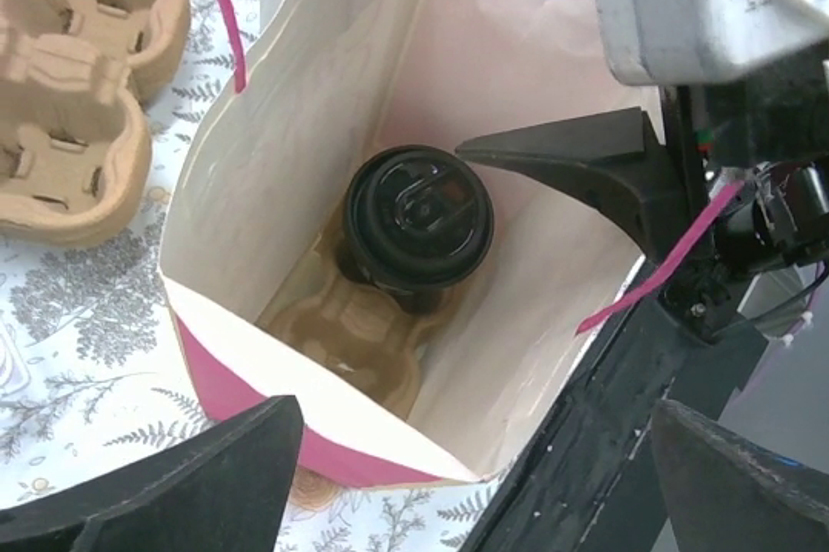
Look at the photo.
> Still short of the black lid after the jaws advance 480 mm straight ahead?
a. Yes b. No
b
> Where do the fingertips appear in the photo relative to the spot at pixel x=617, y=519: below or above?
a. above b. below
a
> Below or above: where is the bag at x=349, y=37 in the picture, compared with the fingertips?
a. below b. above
b
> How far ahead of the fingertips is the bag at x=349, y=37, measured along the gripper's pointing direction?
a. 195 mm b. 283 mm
a
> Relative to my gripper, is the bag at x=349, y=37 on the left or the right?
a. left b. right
a
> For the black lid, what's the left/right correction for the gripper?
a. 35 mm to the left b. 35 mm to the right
a
